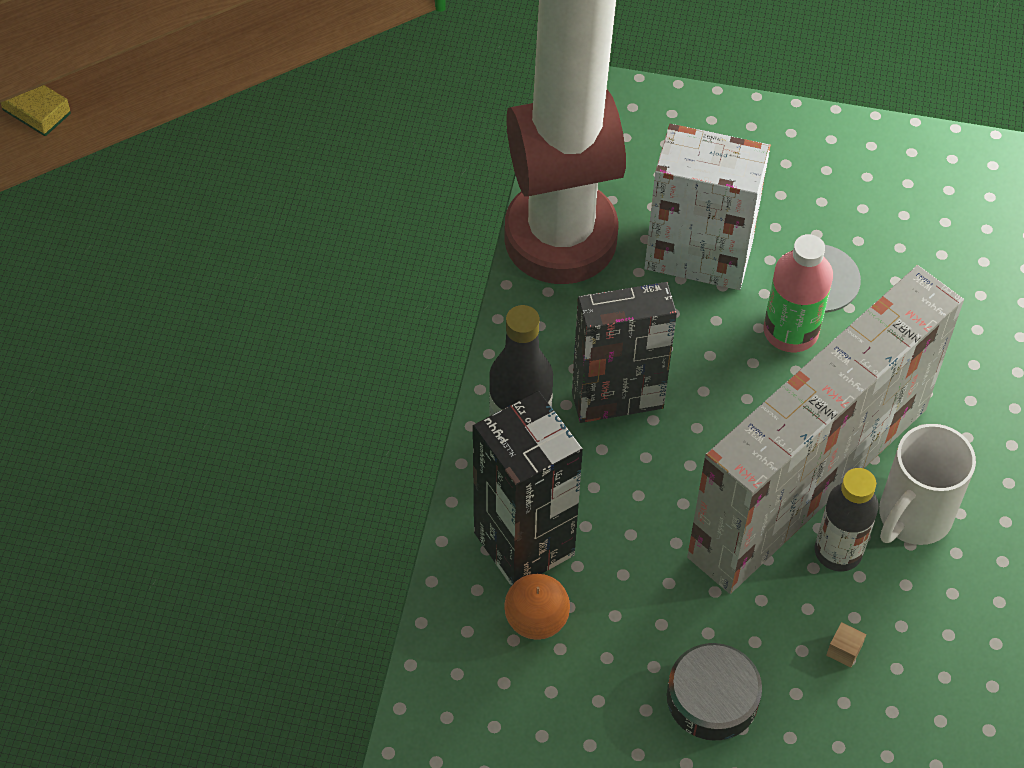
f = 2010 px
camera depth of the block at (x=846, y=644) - 187 centimetres.
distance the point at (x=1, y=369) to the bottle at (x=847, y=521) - 149 centimetres.
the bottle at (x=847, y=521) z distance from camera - 186 centimetres.
